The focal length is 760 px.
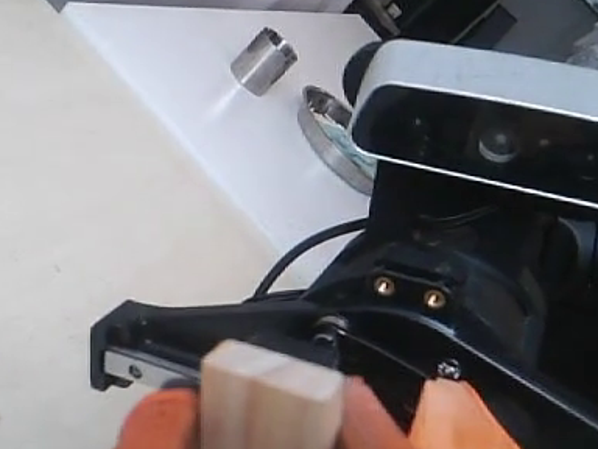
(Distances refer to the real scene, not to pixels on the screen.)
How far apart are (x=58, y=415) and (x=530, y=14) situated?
5.287 meters

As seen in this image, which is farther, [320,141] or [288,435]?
[320,141]

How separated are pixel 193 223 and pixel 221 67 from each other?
461mm

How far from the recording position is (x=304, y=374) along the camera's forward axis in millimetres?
100

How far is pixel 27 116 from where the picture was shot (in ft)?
2.414

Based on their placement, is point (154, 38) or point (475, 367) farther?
point (154, 38)

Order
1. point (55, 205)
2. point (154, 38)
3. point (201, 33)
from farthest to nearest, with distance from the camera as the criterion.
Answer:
point (201, 33), point (154, 38), point (55, 205)

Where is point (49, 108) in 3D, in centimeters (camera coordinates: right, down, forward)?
(-25.6, -11.9, 77.5)

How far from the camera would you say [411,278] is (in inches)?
8.67

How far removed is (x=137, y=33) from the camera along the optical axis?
41.60 inches

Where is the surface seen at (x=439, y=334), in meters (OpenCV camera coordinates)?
(0.037, 0.029, 0.206)

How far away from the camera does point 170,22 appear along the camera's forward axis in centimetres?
118.1

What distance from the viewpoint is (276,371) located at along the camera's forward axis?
0.328 ft

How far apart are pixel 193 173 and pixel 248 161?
14.5cm

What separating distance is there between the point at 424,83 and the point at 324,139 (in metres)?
1.053

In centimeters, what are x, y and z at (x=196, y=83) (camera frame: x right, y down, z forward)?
(-14.7, -20.2, 109.4)

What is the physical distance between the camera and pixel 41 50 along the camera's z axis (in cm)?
84.7

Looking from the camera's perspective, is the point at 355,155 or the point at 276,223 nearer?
the point at 276,223

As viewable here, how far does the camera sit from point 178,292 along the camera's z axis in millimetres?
715

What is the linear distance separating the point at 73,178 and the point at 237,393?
0.658m

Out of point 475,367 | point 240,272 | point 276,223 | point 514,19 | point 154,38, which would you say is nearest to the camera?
point 475,367

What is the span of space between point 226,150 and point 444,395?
2.753 ft

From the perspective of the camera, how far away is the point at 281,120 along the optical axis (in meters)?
1.242
